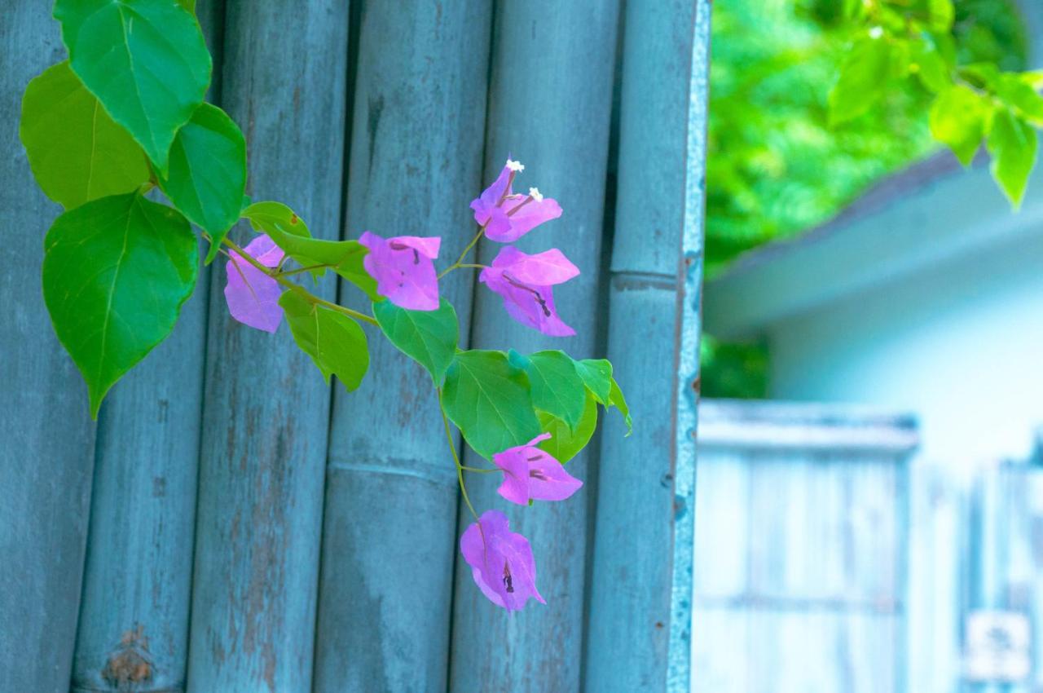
Judging from the image, the pink-purple flower at 501,562 is about 45 millimeters long.
The breadth of the green bract-like leaf at 116,283 is about 58 millimeters.
Width-wise, the pink-purple flower at 501,562 comes in at 30 millimeters.
